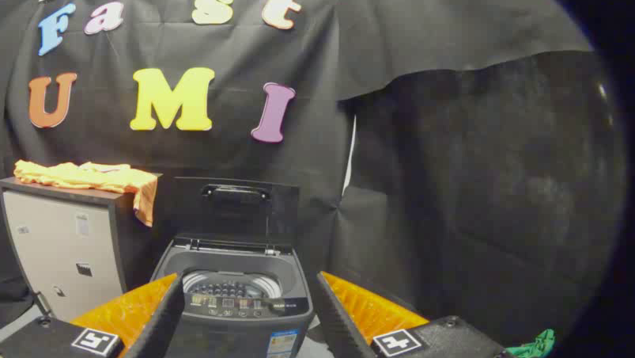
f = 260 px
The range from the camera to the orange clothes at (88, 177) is 15 inches.
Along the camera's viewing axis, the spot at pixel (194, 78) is 35 inches out.
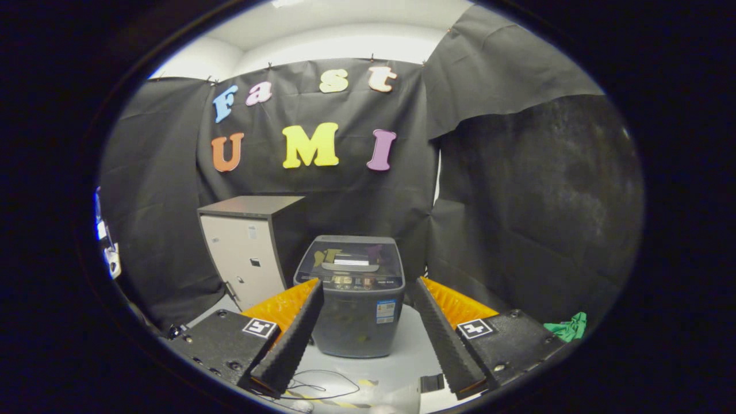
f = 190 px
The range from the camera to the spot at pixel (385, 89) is 37 inches.
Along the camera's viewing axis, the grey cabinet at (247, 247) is 20 inches out.
